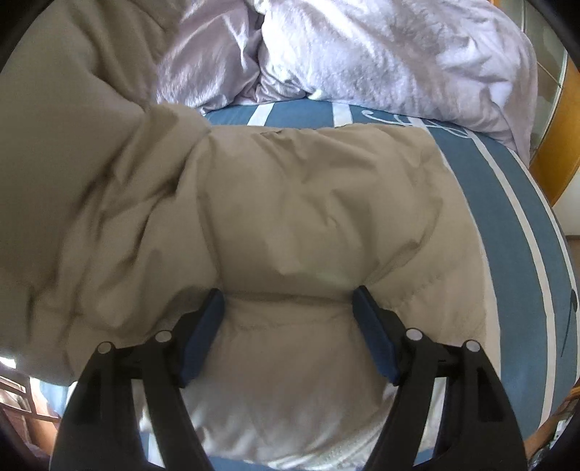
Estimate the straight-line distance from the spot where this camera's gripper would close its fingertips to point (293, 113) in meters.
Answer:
0.297

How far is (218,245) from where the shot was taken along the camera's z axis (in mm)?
104

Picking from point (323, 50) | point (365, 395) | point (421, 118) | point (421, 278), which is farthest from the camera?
point (421, 118)

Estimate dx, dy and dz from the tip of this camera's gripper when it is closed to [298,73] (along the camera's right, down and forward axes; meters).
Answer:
(0.013, -0.296, 0.157)

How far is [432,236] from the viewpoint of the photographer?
11.4cm

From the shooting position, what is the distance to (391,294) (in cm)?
11.0

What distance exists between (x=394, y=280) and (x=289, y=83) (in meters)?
0.357

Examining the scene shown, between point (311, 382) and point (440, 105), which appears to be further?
point (440, 105)

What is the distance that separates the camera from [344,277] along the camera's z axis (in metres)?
0.109

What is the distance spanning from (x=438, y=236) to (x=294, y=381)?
115 millimetres

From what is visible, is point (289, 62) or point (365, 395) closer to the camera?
point (365, 395)

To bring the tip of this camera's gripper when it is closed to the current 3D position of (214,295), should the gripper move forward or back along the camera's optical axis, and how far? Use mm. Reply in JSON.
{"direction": "back", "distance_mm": 28}

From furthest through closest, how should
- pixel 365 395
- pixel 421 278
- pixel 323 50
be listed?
pixel 323 50 > pixel 421 278 > pixel 365 395

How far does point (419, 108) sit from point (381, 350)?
36.7cm

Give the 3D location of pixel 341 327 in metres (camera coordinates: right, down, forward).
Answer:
(0.027, 0.048, 0.107)

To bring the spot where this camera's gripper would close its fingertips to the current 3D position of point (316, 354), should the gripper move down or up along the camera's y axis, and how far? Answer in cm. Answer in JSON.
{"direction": "down", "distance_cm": 2.3}

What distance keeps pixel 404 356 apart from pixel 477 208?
0.227m

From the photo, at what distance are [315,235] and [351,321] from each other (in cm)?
5.0

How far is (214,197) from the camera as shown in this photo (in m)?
0.103

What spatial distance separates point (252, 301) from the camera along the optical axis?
11.5 cm

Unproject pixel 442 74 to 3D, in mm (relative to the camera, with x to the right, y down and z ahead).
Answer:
(254, -269, 227)

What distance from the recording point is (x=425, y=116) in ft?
0.931

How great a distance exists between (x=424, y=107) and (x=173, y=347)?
16.30 inches

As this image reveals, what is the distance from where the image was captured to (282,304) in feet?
0.374

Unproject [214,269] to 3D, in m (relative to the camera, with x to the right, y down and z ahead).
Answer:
(-0.039, 0.017, 0.109)

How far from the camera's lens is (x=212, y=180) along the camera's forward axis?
0.103 m

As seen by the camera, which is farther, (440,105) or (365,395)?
(440,105)
